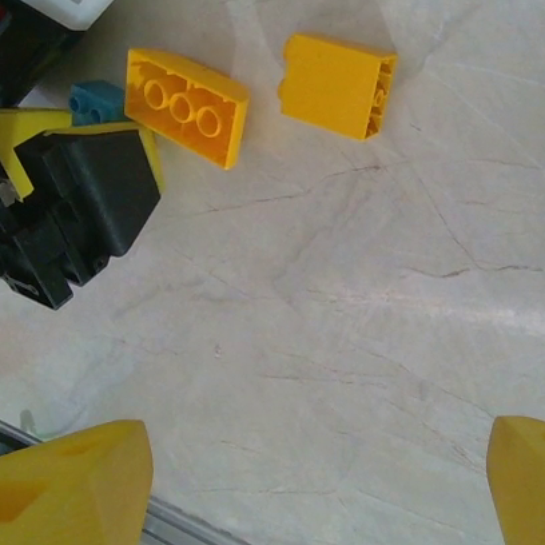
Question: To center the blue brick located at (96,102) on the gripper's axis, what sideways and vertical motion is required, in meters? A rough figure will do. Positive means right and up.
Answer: -0.11, 0.02

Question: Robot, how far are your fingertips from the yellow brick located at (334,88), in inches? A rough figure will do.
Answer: 6

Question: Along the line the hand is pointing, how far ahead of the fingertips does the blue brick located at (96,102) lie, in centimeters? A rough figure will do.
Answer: 20

